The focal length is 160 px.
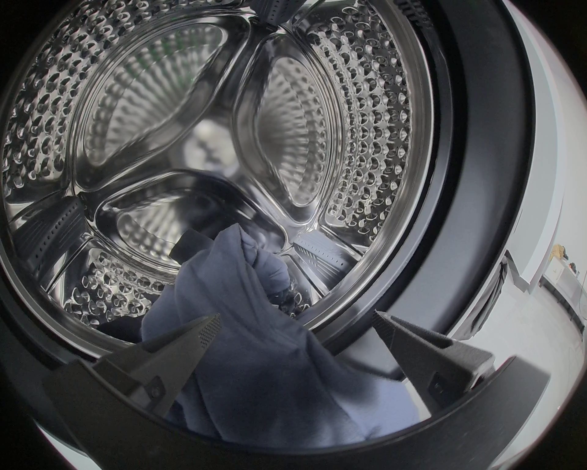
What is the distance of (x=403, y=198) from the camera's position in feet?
0.402

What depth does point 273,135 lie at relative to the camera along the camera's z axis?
0.803 ft

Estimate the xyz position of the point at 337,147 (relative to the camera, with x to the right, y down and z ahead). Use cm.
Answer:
(9.2, -18.0, 29.6)

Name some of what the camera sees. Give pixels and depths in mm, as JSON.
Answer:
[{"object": "drum", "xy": [202, 141], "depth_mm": 186}]

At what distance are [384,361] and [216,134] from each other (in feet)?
1.005

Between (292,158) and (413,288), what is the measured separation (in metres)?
0.293

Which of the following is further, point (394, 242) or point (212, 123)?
point (212, 123)

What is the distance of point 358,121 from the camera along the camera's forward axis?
9.20 inches

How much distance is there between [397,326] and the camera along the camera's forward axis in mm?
64

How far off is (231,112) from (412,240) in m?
0.262

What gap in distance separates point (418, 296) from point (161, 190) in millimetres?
330

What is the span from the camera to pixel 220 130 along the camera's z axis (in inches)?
7.41

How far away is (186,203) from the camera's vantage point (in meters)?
0.223

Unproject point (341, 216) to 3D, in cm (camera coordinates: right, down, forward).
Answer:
(9.6, -3.6, 31.2)

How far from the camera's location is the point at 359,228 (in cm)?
27.4

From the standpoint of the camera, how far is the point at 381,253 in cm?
12.6

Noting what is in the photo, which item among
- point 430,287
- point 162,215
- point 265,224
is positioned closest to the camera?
point 430,287

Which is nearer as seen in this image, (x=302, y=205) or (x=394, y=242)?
(x=394, y=242)
